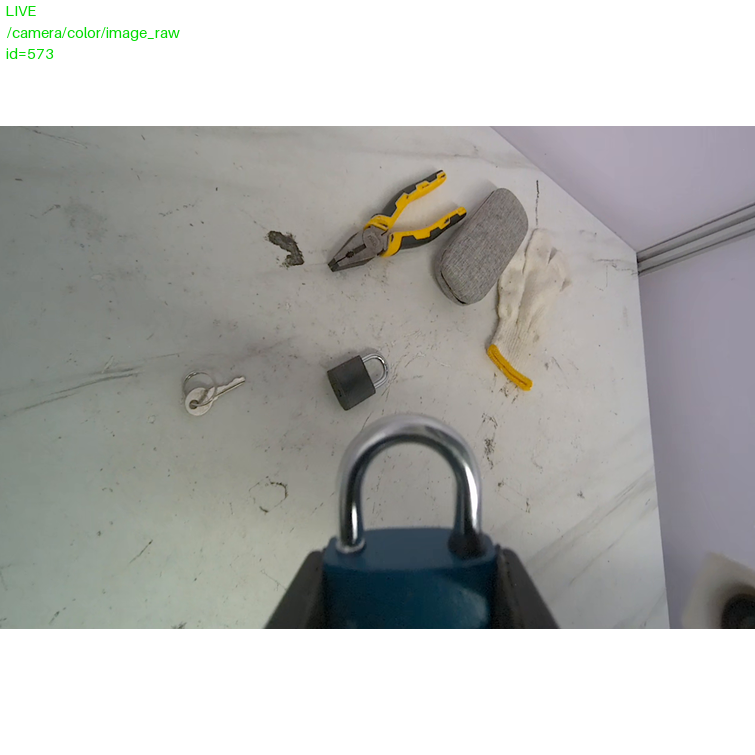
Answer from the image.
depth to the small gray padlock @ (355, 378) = 312 millimeters.
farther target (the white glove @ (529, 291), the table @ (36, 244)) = The white glove.
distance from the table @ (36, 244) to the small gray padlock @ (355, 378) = 202 millimeters.
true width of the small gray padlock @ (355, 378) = 32 millimeters.
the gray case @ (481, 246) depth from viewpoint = 397 millimeters.
